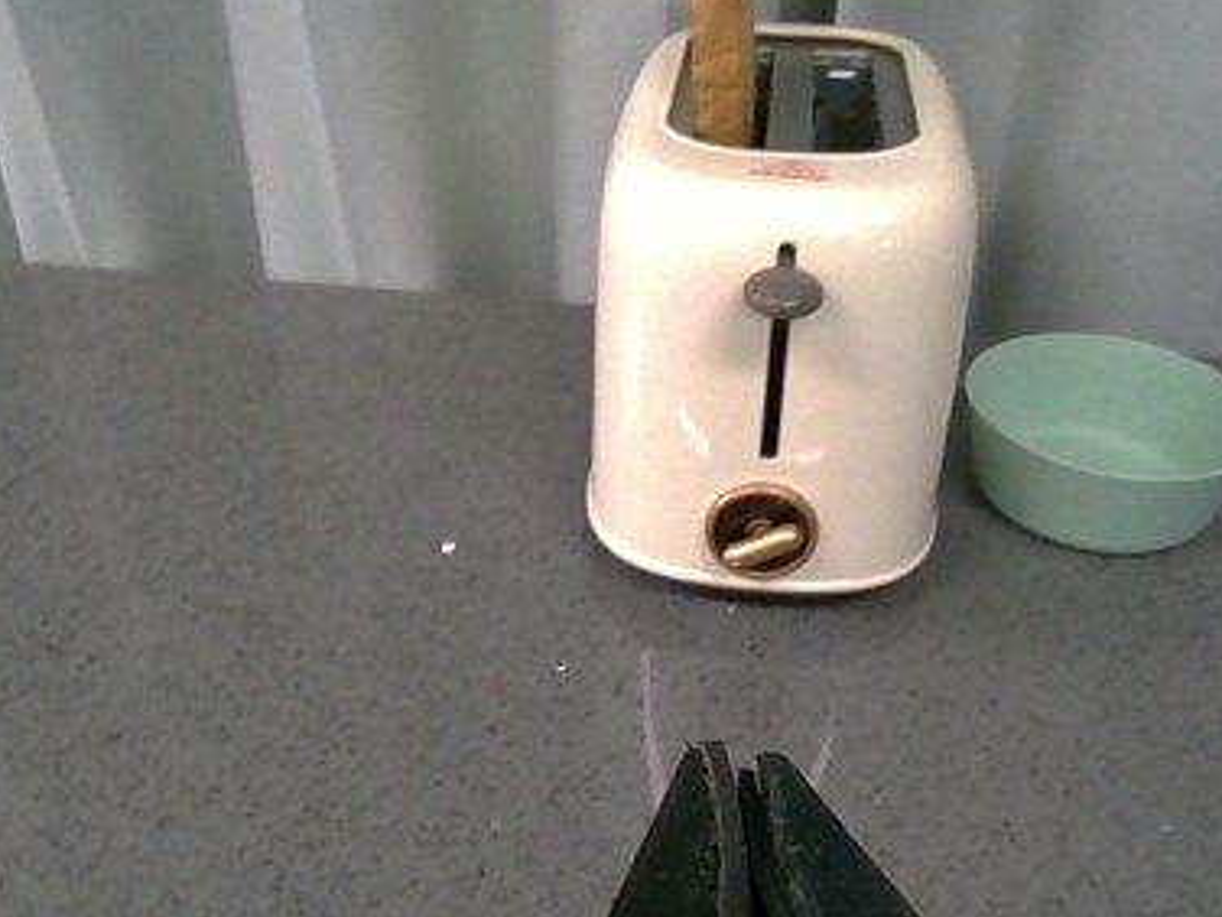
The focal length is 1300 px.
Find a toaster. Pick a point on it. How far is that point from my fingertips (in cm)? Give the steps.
Where the fingertips would meet: pixel (723, 795), depth ~ 10.2 cm
Toaster: pixel (788, 274), depth ~ 39.1 cm
Forward = object depth - fingertip depth = 39.1 - 10.2 = 28.9 cm
Right of the fingertips ~ 4.5 cm
Down from the fingertips ~ -9.6 cm
Straight-line distance = sqrt(forward**2 + right**2 + down**2) = sqrt(28.9**2 + 4.5**2 + (-9.6)**2) = 30.8 cm
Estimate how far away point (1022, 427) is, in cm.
58.9
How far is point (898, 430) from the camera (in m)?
0.438
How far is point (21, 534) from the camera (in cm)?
53.2
